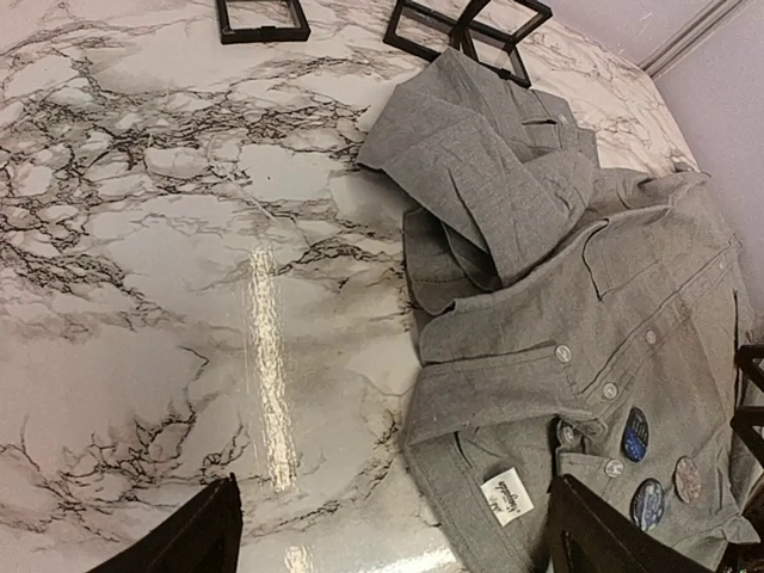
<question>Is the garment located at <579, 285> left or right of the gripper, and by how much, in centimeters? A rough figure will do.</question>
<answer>Right 14 cm.</answer>
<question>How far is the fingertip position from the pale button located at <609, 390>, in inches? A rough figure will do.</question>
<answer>Around 9 in.</answer>
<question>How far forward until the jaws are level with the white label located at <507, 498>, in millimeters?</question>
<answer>Around 76 mm.</answer>
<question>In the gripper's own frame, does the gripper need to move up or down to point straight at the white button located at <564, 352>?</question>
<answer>Down.</answer>
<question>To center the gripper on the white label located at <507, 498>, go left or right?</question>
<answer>Right.</answer>
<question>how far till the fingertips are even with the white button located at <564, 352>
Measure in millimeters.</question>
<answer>Around 146 mm.</answer>
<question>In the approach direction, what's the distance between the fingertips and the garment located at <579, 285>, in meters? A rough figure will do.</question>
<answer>Around 0.20 m.</answer>
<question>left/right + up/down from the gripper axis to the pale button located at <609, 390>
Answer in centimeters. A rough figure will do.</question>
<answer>Right 16 cm and down 9 cm.</answer>
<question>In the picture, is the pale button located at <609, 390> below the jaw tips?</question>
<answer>No.</answer>
